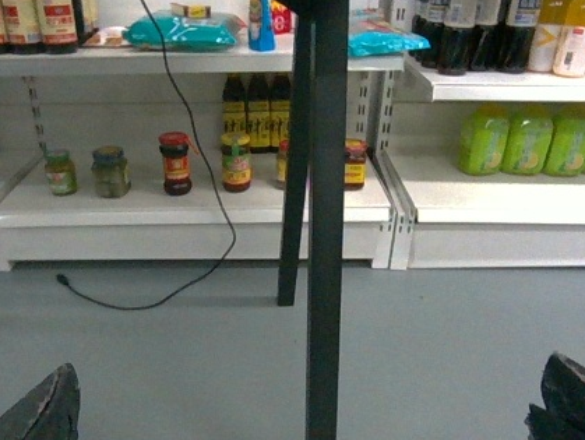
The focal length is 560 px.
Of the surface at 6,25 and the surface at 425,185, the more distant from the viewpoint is the surface at 425,185.
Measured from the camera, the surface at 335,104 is 0.58 m away.
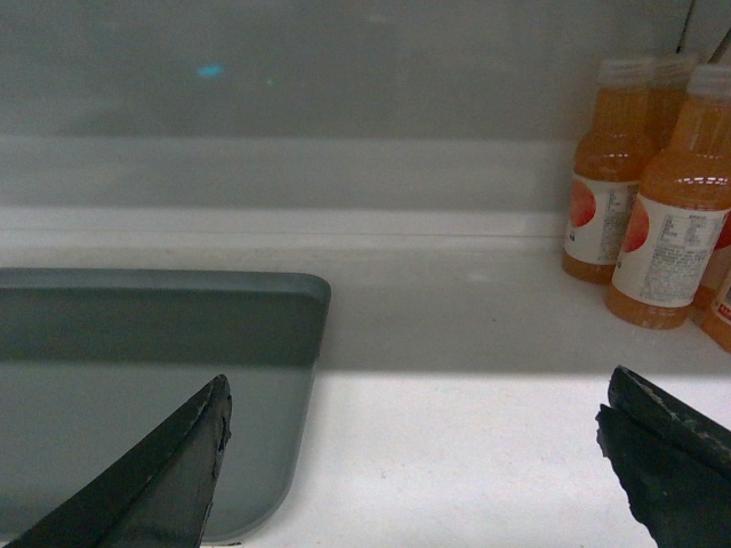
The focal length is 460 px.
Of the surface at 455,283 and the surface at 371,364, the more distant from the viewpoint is the surface at 455,283.
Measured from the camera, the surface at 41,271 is 0.43 m away.
